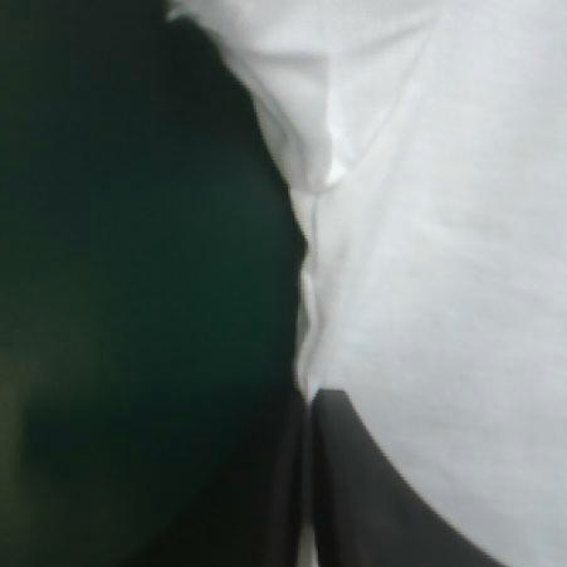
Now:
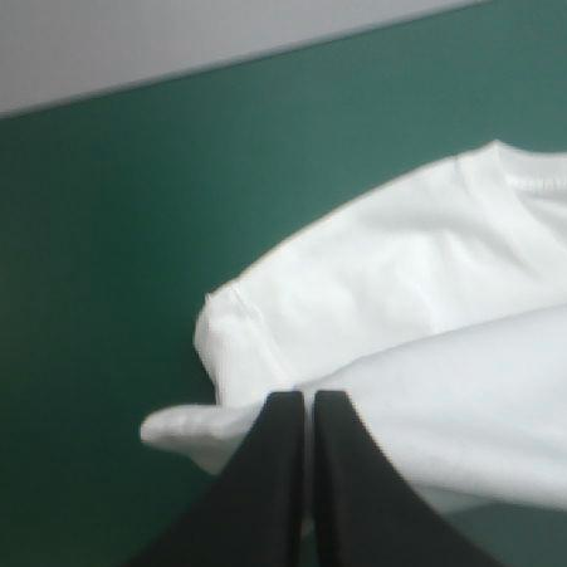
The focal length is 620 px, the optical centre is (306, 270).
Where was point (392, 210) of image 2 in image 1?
out of view
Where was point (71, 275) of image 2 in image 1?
out of view
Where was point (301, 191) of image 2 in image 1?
out of view
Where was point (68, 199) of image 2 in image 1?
out of view
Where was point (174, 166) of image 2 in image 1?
out of view
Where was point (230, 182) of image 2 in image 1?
out of view
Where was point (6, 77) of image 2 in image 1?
out of view
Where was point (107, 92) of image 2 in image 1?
out of view
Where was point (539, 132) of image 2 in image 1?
out of view
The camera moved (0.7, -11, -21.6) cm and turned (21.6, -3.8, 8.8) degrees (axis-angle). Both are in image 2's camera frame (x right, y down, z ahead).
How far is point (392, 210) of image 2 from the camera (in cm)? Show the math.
In image 1: out of view, so can't triangulate
Estimated depth ≈ 36.0 cm
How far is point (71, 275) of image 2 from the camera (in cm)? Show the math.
In image 1: out of view, so can't triangulate
Estimated depth ≈ 37.9 cm
